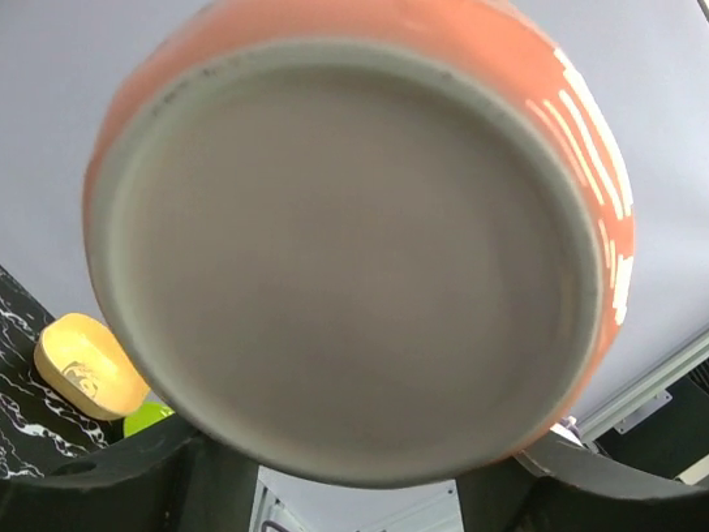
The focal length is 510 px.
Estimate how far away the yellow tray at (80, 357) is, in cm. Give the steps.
Actual size: about 14.1 cm
Opposite edges: (47, 326), (132, 411)
Size in the image = sqrt((132 - 47)^2 + (411 - 326)^2) = 120 px
Depth = focal length * actual size / size in the image = 510 * 14.1 / 120 = 59.9 cm
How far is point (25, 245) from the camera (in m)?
0.713
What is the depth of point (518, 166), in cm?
6.6
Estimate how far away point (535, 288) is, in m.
0.075
